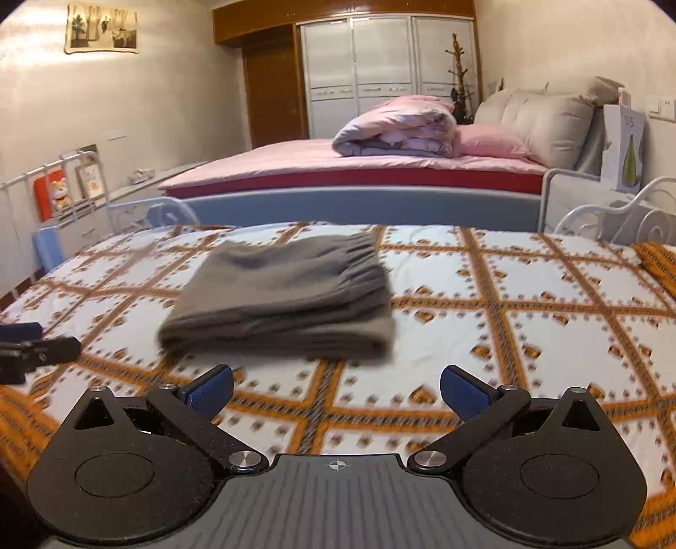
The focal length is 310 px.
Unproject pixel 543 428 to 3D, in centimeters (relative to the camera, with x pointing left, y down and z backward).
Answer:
(-4.9, 3.3, -5.9)

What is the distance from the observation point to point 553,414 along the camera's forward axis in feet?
0.207

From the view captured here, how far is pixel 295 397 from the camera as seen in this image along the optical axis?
302 mm

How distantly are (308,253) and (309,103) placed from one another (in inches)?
153.62

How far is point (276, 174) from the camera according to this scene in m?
1.287

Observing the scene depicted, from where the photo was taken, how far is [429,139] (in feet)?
4.024

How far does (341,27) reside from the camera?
9.522 feet

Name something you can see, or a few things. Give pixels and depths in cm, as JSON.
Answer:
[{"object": "wardrobe", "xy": [380, 63], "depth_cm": 308.3}, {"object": "rolled quilt", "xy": [402, 127], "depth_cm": 121.8}]

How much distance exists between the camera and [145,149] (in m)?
2.460

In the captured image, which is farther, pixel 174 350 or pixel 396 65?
pixel 396 65

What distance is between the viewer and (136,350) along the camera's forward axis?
37.1cm

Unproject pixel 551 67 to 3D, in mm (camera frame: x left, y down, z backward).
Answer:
(-1324, -1398, -1240)

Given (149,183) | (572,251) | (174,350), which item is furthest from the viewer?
(149,183)

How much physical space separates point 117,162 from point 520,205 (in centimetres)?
305.5

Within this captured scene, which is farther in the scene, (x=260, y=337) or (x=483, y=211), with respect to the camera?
(x=483, y=211)

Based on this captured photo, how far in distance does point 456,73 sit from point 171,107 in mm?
3254

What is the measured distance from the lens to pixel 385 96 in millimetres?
3305

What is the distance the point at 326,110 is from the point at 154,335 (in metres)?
3.956
